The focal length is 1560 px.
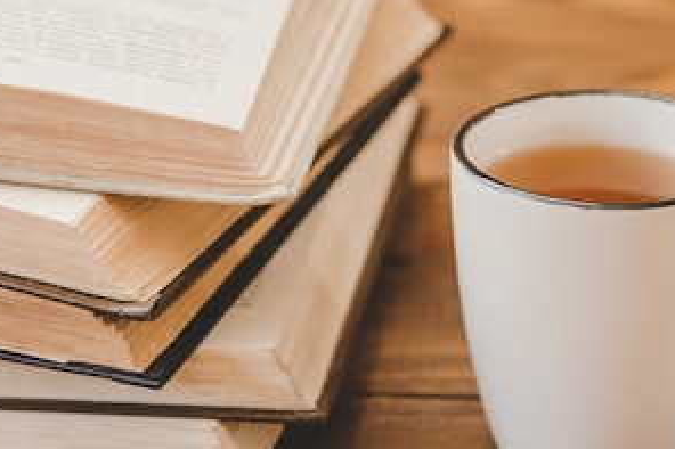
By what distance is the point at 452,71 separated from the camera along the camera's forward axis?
963mm

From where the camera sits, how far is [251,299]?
0.58m

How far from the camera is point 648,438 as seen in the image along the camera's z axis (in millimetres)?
561

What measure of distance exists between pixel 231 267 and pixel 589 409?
0.14 meters

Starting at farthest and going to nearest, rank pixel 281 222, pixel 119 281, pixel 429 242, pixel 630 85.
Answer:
pixel 630 85 > pixel 429 242 > pixel 281 222 > pixel 119 281

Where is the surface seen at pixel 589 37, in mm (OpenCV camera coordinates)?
(163, -121, 1007)

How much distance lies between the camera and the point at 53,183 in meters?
0.54

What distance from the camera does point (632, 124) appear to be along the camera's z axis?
59cm

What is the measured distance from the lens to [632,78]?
0.95m

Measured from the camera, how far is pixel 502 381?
0.57m

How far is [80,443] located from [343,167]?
0.59 ft

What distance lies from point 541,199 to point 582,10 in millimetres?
568

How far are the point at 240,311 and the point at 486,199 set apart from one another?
10 cm

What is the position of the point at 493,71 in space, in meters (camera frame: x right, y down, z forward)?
(0.10, -0.09, 0.96)

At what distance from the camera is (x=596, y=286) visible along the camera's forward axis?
521 millimetres

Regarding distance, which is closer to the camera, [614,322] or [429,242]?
[614,322]

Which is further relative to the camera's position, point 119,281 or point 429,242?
point 429,242

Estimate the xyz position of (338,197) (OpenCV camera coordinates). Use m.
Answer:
(0.00, -0.01, 0.68)

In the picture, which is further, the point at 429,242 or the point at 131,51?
the point at 429,242

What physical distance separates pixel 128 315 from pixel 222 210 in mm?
78

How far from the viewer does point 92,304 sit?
1.71 ft

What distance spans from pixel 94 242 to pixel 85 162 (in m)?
0.03

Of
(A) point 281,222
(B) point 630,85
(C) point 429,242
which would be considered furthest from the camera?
(B) point 630,85
